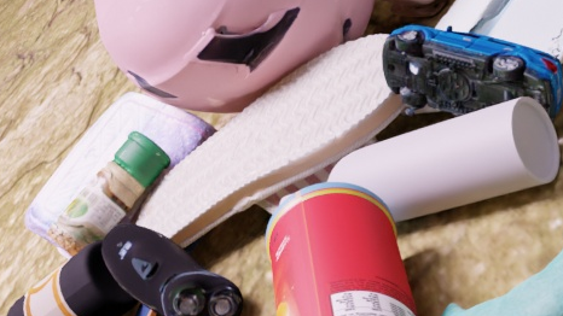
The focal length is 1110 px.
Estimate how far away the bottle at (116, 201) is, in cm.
88.8
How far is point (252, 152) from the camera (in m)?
0.80
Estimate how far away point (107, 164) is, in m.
0.92
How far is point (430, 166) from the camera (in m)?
0.68
